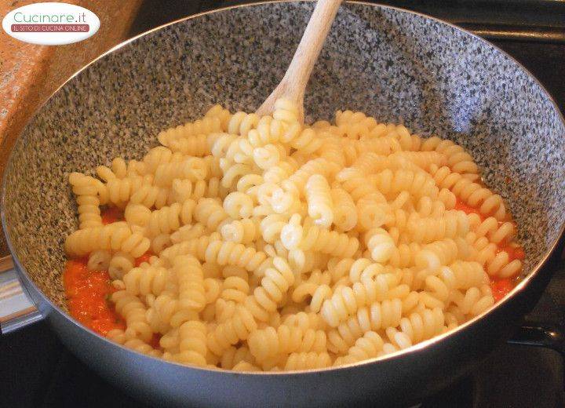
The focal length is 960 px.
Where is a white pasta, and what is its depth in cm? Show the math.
Pixel: (293, 241)
Edge pixels: (64, 244), (513, 238)
Apparent span = sqrt((513 - 64)^2 + (244 - 238)^2) = 449 px
Physical span: about 22.0 cm
Distance from the camera = focal length * physical span / apparent span = 960 * 22.0 / 449 = 47.0 cm
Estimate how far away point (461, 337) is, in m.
0.381
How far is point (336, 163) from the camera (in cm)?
49.6
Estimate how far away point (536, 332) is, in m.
0.441
